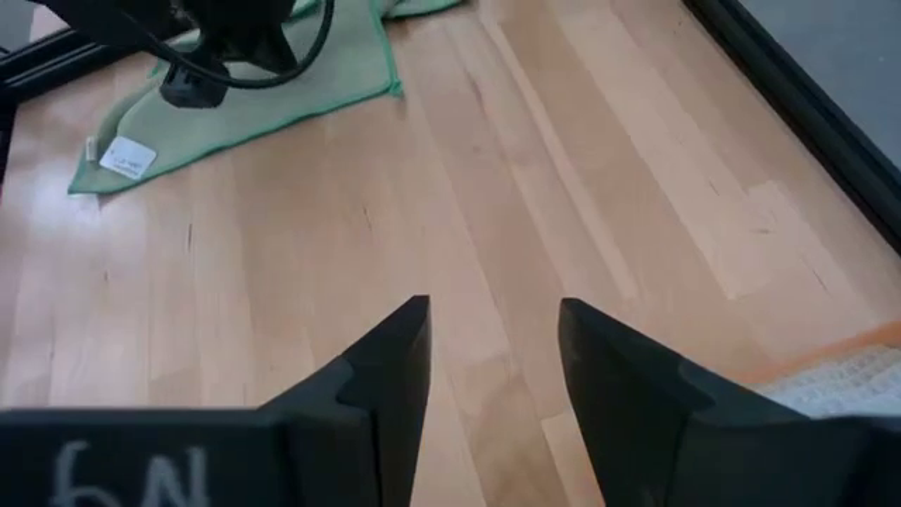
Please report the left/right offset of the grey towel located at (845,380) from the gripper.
18cm to the right
